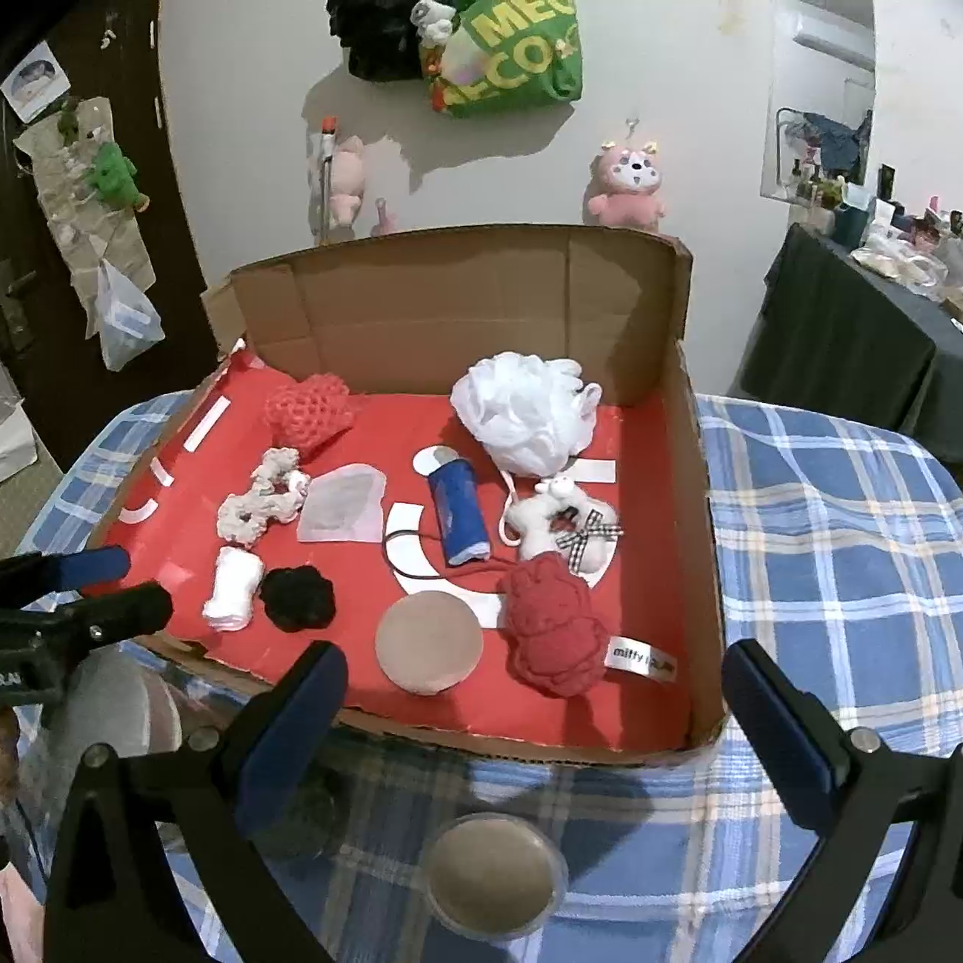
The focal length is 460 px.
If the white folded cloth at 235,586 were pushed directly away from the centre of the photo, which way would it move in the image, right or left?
left
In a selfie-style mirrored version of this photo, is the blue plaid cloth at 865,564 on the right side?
no
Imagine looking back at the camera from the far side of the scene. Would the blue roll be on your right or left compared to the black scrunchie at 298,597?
left
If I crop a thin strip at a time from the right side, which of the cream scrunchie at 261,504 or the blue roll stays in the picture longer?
the cream scrunchie
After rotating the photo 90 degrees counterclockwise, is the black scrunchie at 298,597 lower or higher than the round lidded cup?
lower
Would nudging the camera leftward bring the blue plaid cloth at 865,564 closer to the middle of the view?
no
